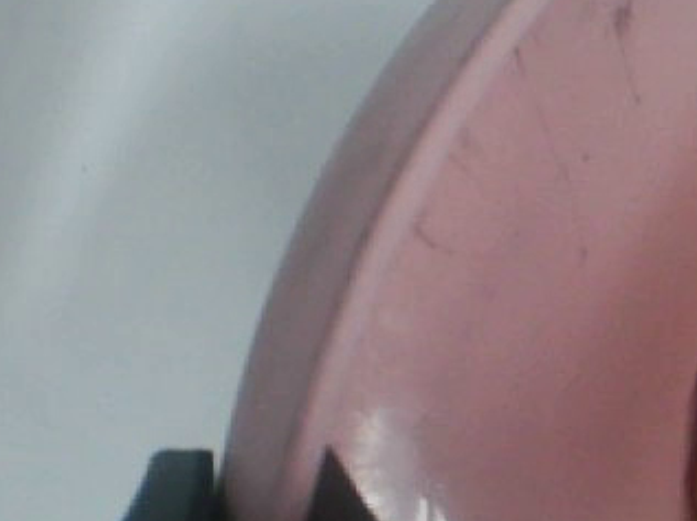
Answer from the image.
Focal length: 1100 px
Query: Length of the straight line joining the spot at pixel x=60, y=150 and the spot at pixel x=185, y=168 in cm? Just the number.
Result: 3.7
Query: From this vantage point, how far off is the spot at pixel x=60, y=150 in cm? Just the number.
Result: 26.4
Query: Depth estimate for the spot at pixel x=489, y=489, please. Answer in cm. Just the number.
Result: 14.2
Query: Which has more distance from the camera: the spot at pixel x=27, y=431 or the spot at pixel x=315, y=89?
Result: spot at pixel x=315, y=89
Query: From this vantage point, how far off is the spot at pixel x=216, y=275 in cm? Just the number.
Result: 29.9
